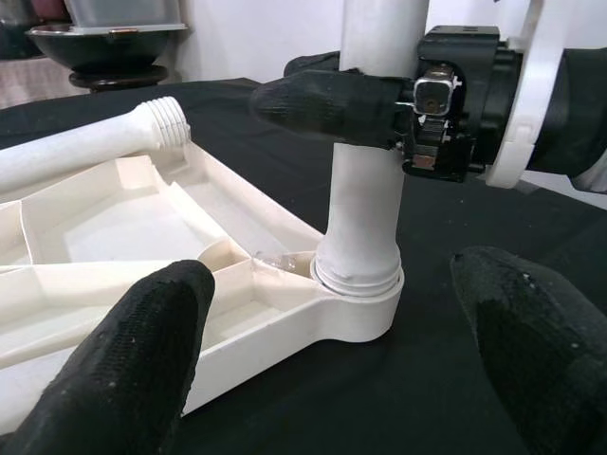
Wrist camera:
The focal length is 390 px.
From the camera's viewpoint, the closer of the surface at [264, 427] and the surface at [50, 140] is the surface at [264, 427].
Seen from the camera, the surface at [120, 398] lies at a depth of 5.9 centimeters.
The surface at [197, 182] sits 37.8 centimeters from the camera.
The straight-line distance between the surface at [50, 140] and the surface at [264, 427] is 30.0 centimeters.
